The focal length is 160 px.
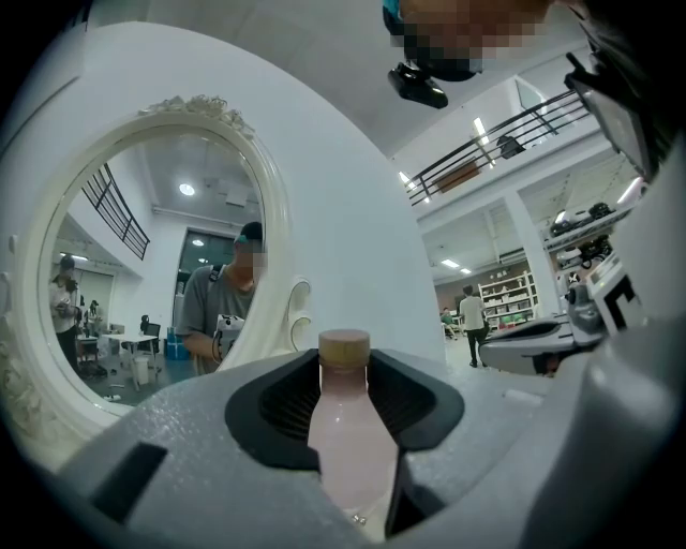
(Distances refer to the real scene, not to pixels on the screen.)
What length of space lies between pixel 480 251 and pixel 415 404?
209.66 inches

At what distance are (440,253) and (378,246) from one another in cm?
433.6

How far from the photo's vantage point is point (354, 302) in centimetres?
40.1

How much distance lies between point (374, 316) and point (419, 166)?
16.438ft

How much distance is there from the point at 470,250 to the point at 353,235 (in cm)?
481.7

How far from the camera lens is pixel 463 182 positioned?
2.147 m

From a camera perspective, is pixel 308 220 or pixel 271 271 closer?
pixel 271 271

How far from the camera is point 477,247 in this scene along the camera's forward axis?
356.1cm

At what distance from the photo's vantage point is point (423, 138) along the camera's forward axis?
3.227m

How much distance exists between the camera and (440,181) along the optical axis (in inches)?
107.25

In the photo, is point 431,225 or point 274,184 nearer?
point 274,184

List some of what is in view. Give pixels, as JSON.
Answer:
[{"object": "small container", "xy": [348, 428]}]

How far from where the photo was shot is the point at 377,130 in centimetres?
331.6

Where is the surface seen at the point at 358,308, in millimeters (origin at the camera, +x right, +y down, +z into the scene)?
(41, 96, 404)

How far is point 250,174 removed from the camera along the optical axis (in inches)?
11.62

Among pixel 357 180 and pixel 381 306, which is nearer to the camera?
pixel 381 306

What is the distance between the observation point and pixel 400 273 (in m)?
0.584

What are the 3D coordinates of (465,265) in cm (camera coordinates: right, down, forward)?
(381.2, -16.4, 429.8)
